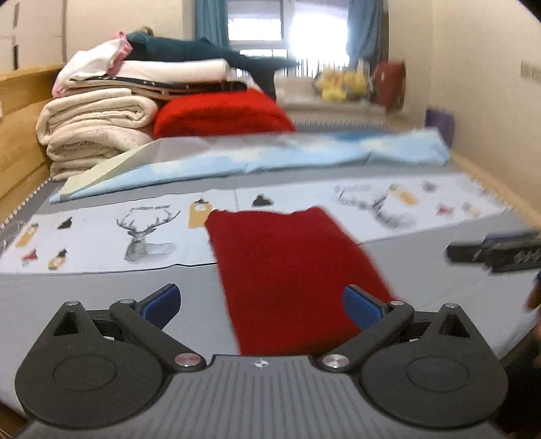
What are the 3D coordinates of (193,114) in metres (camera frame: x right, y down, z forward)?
(-0.251, -0.408, 0.838)

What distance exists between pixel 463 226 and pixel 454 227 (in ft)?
0.13

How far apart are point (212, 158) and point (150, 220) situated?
378 mm

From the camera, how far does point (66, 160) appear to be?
834 millimetres

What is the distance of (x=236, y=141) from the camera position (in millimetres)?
938

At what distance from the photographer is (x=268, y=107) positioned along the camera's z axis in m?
0.91

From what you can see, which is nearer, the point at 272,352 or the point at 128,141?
the point at 272,352

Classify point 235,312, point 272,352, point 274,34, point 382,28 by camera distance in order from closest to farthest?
1. point 272,352
2. point 235,312
3. point 382,28
4. point 274,34

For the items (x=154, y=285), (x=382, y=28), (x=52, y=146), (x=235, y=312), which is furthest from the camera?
(x=382, y=28)

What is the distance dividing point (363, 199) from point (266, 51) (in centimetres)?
190.7

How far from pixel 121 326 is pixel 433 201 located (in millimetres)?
843

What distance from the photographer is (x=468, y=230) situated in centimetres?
53.9

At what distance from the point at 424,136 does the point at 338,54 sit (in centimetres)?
145.8

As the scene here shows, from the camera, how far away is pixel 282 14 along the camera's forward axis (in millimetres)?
1651

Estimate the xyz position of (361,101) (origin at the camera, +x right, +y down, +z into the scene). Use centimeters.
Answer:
(65.6, -83.2, 143.9)

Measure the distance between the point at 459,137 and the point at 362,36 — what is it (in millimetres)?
1121

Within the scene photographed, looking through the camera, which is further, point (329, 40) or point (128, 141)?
point (329, 40)

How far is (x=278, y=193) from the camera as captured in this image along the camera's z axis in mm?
717

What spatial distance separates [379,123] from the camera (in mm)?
1464

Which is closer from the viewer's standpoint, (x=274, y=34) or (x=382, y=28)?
(x=382, y=28)

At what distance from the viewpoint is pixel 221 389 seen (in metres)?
0.05

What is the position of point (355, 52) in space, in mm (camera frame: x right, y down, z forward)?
(758, -1407, 1591)

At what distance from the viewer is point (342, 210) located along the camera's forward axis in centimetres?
63.1
